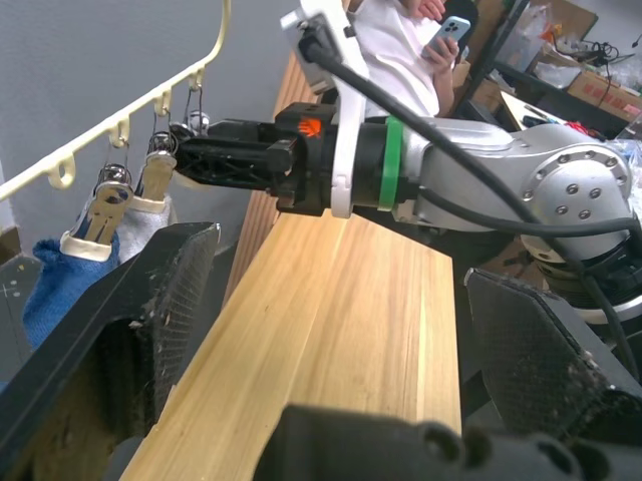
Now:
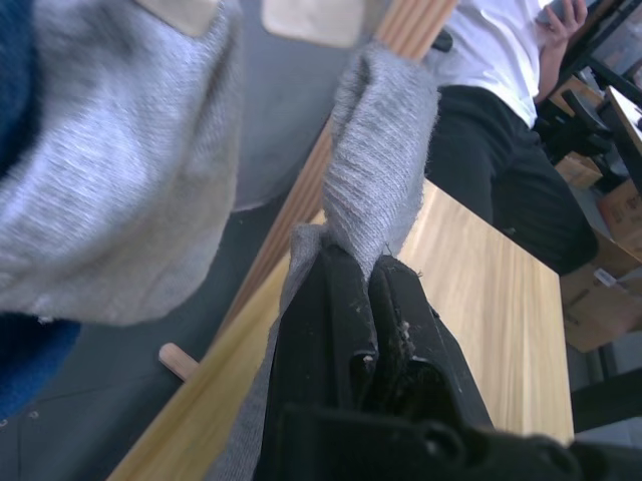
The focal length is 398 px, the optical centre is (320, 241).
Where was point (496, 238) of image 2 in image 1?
[398, 242]
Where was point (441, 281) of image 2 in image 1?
[357, 280]
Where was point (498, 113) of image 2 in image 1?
hidden
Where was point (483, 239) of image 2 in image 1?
[387, 244]
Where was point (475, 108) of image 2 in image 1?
hidden
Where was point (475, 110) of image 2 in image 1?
hidden
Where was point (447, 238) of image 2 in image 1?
[361, 250]
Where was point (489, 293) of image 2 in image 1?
[393, 281]
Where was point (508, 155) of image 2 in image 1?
hidden
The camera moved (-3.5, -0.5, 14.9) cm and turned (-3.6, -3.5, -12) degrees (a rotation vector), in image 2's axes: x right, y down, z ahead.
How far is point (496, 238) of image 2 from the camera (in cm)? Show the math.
In image 1: (398, 242)
Lens distortion: small
Corrected for the turn = (398, 242) rotated by (3.6, 3.5, 12) degrees = (424, 236)
Shift in x = 424 - 496 = -72 px
Pixels from centre = 424 - 320 = 104 px
Depth = (focal length * move right - pixels from centre * move ahead) / shift = (398 * (-3.5) - 104 * 14.9) / (-72) = (-1393 - 1549.6) / (-72) = -2942.6 / (-72) = 40.9 cm
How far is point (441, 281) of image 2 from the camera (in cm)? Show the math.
In image 1: (357, 280)
Lens distortion: small
Corrected for the turn = (357, 280) rotated by (3.6, 3.5, 12) degrees = (375, 265)
Shift in x = 375 - 441 = -66 px
Pixels from centre = 375 - 320 = 55 px
Depth = (focal length * move right - pixels from centre * move ahead) / shift = (398 * (-3.5) - 55 * 14.9) / (-66) = (-1393 - 819.5) / (-66) = -2212.5 / (-66) = 33.5 cm
